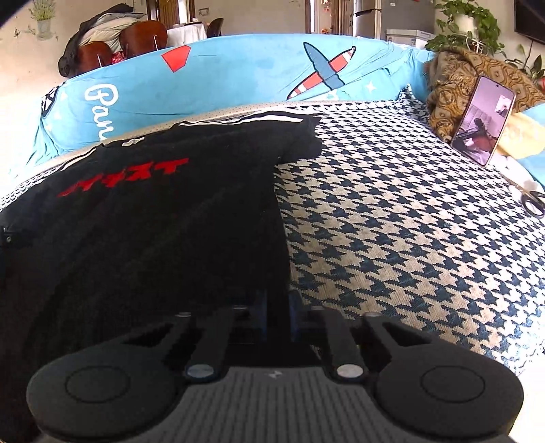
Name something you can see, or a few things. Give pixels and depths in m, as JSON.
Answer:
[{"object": "houndstooth cover", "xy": [409, 239], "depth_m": 0.198}, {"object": "shirt", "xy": [153, 218], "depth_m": 0.232}]

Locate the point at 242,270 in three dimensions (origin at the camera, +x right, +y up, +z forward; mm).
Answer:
(-21, -22, 166)

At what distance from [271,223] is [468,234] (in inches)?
7.59

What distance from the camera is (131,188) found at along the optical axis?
0.902 ft

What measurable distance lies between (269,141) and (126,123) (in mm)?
324

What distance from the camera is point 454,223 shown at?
207mm

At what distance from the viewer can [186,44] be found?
383mm

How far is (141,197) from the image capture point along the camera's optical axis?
0.260m

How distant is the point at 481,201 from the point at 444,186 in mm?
53

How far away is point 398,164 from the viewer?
28.7cm

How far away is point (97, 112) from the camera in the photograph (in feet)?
1.267

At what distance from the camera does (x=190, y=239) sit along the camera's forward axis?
0.202 m

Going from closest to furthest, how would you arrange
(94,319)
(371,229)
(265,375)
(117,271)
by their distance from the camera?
1. (265,375)
2. (94,319)
3. (117,271)
4. (371,229)

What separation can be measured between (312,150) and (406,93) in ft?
1.315

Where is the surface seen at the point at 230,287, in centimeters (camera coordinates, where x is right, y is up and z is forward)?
(-2.8, -3.2, 15.7)

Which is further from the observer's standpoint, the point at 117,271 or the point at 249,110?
the point at 249,110

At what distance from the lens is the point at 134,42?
1113 millimetres

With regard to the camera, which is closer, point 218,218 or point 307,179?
point 218,218
